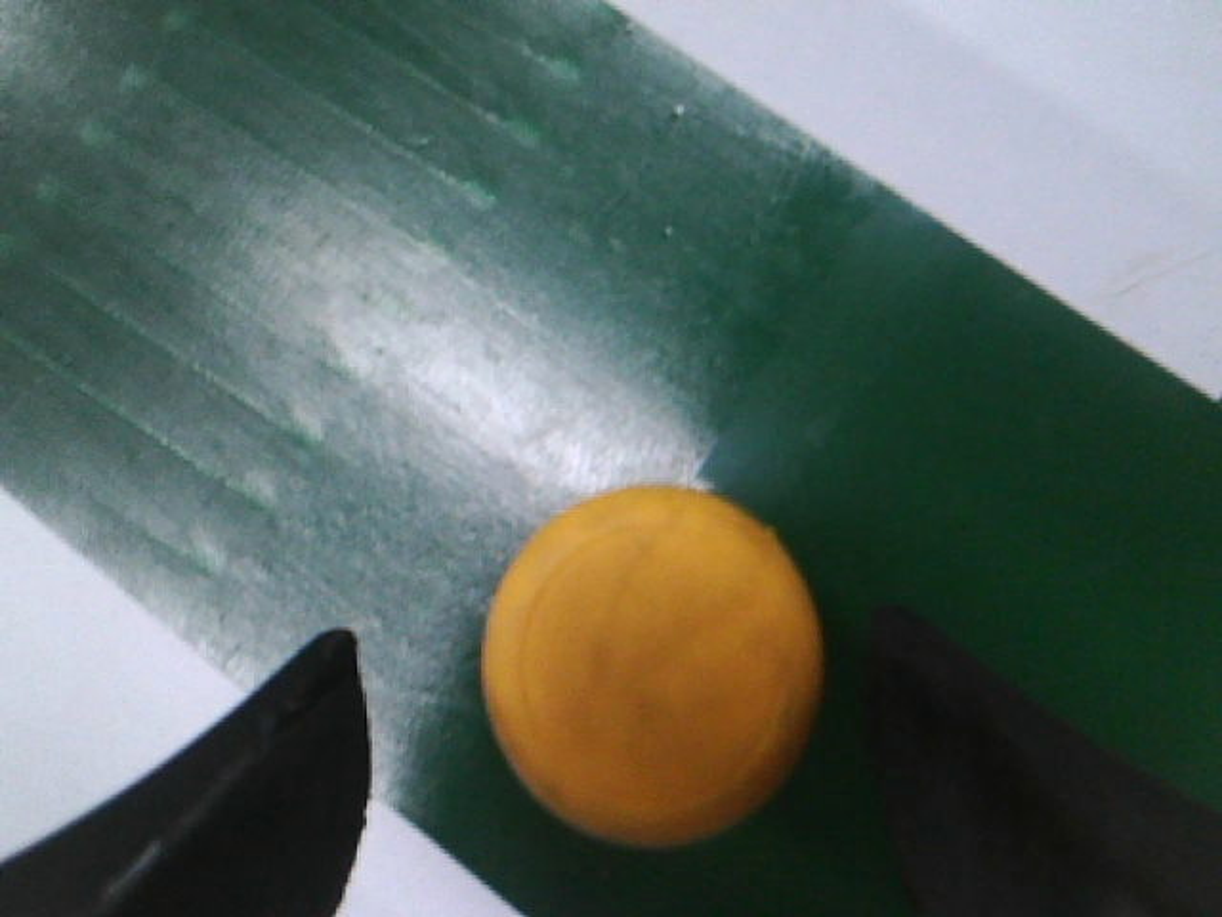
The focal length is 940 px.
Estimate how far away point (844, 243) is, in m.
0.181
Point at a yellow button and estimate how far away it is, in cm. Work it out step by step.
Position in the image: (655, 640)
Opposite edges: (653, 488), (653, 845)
Size in pixels = 845 - 488 = 357 px
Actual size ≈ 4.9 cm
Depth = focal length * actual size / size in pixels = 940 * 4.9 / 357 = 12.9 cm
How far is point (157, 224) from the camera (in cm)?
19.0
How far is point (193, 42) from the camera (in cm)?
19.5
